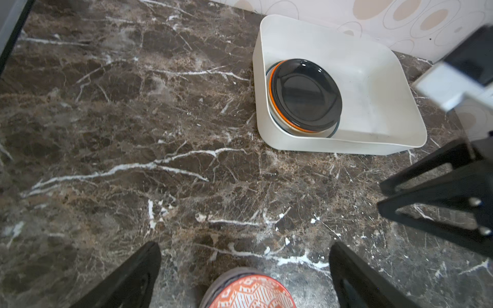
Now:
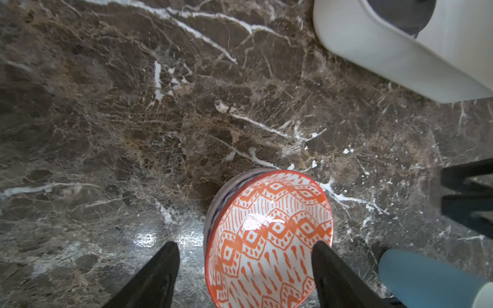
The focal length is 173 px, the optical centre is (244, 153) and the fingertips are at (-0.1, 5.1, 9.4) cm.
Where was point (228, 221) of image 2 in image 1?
out of view
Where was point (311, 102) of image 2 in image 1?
[272, 189]
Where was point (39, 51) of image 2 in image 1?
[70, 220]
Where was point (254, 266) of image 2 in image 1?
out of view
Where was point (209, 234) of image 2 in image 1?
out of view
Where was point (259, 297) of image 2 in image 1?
out of view
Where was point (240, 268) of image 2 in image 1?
out of view
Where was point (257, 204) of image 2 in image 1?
[238, 301]
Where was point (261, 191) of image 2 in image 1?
[238, 288]
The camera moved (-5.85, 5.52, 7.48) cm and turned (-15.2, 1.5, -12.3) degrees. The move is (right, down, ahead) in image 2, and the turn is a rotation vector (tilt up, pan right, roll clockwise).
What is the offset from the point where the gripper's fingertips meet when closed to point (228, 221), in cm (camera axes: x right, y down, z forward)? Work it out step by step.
In image 1: out of view, so can't triangulate
Depth ≈ 14.5 cm
Right of the camera ≈ -1.3 cm
Down from the camera ≈ 5.3 cm
Offset = (right, down, depth) − fingertips = (-1.3, 5.3, 14.5) − (-0.1, 5.1, 9.4) = (-1.2, 0.2, 5.1) cm
If I closed now, would that point be between the fingertips? no
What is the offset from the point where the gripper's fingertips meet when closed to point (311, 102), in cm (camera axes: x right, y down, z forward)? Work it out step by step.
In image 1: (272, 189)
Lens distortion: small
Corrected for the turn = (272, 189) rotated by (15.2, -1.5, 12.3) degrees = (264, 147)
Parallax in x = 264 − 311 = -47 px
Pixels from centre = 264 − 244 = 20 px
Depth = (focal length × move right − pixels from centre × move ahead) ÷ parallax = (173 × (-5.85) − 20 × 7.48) ÷ (-47) = (-1012.05 − 149.6) ÷ (-47) = -1161.65 ÷ (-47) = 24.7 cm
Right of the camera ≈ 9.6 cm
Down from the camera ≈ -6.9 cm
Offset = (right, down, depth) − fingertips = (9.6, -6.9, 24.7) − (-0.1, 5.1, 9.4) = (9.7, -12.0, 15.3) cm
If I closed now, would that point be between the fingertips? no
